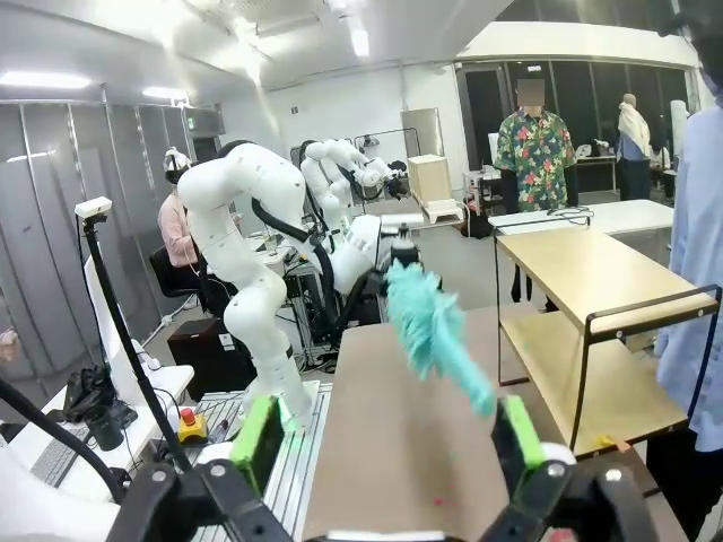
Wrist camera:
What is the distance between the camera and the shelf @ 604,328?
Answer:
0.35 metres
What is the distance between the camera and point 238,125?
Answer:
5.05 metres
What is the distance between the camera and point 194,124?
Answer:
4.78 metres
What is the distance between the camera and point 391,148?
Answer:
4.96 metres
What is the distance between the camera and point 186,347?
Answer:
2.34 metres
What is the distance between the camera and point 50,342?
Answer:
2.52 metres
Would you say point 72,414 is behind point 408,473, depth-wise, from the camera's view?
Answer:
yep
